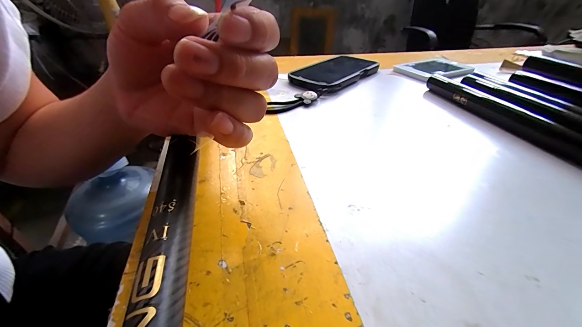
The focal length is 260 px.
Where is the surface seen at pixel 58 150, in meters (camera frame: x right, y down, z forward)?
(-0.216, -0.012, 0.239)

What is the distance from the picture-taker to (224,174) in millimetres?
205

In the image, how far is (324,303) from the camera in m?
0.126

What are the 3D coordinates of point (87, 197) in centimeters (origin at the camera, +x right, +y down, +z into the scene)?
(-54.7, 9.0, 68.9)

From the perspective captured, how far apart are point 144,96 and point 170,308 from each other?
0.416 ft

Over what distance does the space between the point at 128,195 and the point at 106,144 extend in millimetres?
561

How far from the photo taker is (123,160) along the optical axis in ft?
2.320

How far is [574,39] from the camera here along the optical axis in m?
0.457

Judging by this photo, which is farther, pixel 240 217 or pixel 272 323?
pixel 240 217

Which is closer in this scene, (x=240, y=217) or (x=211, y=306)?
(x=211, y=306)

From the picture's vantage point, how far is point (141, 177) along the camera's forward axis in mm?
765

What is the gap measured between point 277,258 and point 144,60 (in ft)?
0.442

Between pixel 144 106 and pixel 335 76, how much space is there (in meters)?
0.271

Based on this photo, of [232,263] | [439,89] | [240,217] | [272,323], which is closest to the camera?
[272,323]

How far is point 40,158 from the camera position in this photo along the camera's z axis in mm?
247

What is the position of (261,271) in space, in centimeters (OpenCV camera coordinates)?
(-1.6, 5.8, 13.9)

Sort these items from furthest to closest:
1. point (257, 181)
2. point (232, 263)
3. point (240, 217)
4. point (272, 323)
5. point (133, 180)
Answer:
point (133, 180) > point (257, 181) > point (240, 217) > point (232, 263) > point (272, 323)

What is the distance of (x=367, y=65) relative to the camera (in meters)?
0.417

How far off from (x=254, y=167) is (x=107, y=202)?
66.7 centimetres

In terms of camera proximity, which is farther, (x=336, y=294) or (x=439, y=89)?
(x=439, y=89)

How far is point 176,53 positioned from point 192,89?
0.051 feet

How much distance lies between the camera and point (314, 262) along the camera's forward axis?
14.4 cm

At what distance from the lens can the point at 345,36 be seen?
146.6 cm
